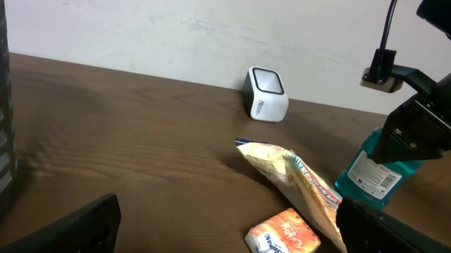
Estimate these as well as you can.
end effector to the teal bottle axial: 0.198 m.
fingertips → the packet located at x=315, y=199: 0.212 m.
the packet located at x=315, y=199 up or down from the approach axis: Down.
